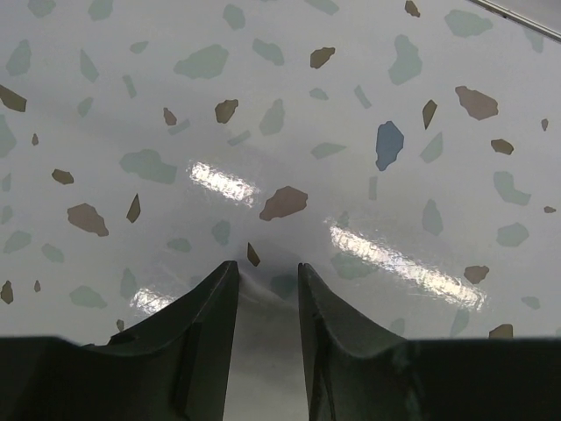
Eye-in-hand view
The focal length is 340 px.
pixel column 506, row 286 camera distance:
0.152 m
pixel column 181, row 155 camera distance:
0.154 m
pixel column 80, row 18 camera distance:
0.154 m
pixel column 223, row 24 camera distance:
0.152 m
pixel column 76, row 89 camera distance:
0.154 m
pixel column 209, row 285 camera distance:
0.112 m
